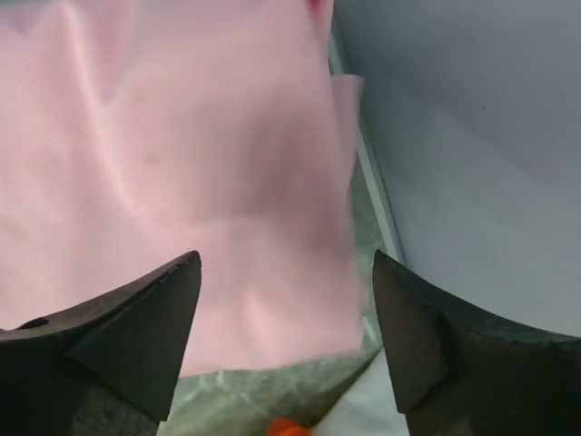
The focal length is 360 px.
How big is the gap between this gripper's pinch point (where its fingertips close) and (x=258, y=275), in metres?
0.079

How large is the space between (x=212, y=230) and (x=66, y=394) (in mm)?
152

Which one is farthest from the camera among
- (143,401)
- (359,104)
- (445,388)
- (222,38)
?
(359,104)

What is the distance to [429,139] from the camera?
0.230m

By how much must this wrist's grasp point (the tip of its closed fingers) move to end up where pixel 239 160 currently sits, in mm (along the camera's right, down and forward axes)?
(-28, -50, 55)

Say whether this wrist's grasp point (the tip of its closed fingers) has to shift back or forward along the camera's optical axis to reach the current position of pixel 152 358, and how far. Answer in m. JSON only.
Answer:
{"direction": "back", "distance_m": 0.047}

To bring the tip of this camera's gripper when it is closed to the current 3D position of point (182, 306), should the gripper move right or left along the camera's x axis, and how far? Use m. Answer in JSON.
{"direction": "left", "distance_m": 0.036}

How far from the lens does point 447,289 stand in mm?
295

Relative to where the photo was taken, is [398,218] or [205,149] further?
[398,218]

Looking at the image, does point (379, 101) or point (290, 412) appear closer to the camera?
point (379, 101)

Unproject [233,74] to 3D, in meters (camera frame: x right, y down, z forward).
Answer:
(-0.034, -0.076, 0.190)

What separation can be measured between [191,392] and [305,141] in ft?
0.797

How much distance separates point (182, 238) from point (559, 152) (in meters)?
0.196

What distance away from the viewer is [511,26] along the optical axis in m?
0.144

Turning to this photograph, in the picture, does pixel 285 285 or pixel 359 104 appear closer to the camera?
pixel 285 285

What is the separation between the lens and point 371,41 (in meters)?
0.241

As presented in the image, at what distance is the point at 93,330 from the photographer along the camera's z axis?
74 millimetres

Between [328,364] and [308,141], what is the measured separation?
0.232 m

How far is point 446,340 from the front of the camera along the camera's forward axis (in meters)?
0.075

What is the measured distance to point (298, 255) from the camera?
222 mm

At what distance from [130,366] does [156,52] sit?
0.161 m

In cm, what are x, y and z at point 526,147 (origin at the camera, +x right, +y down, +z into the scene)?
(10.5, -3.2, 16.3)

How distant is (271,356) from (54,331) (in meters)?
0.179

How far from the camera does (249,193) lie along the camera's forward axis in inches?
8.29

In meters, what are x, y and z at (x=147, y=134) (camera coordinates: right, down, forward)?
(-0.084, -0.045, 0.198)

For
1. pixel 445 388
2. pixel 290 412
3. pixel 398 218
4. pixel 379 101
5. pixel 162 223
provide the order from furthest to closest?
pixel 290 412, pixel 398 218, pixel 379 101, pixel 162 223, pixel 445 388

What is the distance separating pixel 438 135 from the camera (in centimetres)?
22.1
